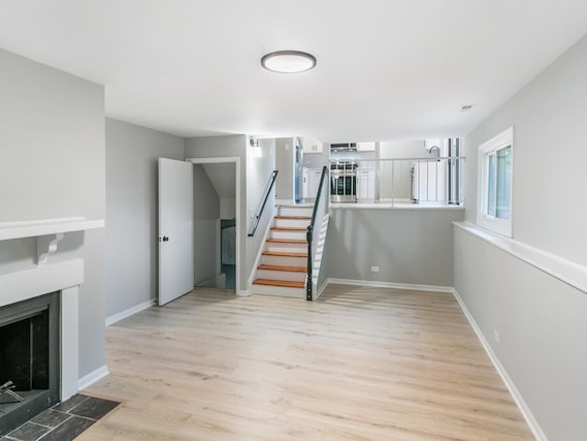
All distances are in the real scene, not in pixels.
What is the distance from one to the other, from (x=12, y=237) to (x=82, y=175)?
34.9 inches

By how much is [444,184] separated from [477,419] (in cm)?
592

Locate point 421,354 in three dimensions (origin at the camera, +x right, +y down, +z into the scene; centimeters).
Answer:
(118, 124, 348)

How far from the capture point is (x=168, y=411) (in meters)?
2.52

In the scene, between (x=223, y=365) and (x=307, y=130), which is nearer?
(x=223, y=365)

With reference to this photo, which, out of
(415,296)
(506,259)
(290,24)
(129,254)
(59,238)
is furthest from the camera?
(415,296)

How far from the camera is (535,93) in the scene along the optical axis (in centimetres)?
276

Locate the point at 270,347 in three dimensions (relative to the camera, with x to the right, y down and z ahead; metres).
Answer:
(-0.22, 1.24, 3.62)

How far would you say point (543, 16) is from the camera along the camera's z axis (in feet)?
6.09

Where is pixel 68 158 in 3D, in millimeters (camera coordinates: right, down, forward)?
(-1621, -446, 2639)

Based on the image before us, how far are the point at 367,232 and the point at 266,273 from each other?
1.79 m

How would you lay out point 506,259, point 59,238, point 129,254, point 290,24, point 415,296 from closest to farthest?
point 290,24 → point 59,238 → point 506,259 → point 129,254 → point 415,296

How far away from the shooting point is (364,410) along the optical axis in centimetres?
255

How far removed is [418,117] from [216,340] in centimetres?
326

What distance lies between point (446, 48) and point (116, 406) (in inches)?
125

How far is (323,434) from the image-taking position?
229cm

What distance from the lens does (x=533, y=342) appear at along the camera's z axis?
2.42m

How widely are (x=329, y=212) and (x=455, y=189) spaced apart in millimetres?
2571

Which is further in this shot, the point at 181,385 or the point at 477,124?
the point at 477,124

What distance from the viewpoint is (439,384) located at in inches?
115

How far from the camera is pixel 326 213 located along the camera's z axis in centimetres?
625

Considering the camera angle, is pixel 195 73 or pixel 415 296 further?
pixel 415 296

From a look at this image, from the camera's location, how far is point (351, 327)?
13.8ft
